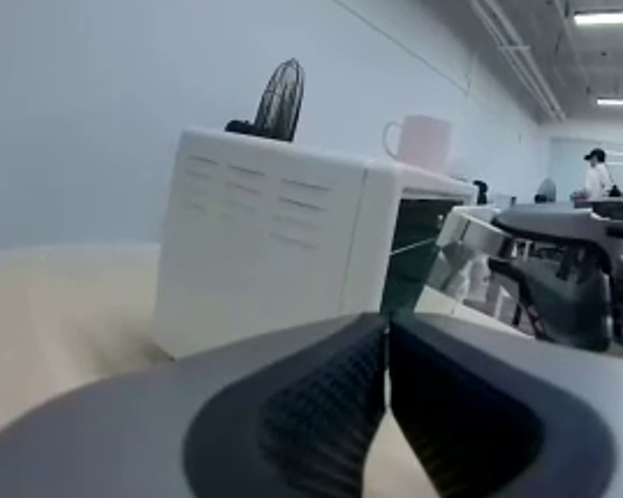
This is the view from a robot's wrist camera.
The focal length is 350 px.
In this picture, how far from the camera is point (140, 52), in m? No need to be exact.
1.36 m

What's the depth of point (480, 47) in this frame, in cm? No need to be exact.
320 cm

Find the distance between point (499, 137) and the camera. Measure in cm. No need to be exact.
408 cm

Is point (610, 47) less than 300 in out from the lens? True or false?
True

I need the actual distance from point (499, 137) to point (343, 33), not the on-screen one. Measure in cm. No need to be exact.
310 cm

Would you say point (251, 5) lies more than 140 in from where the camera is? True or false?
False

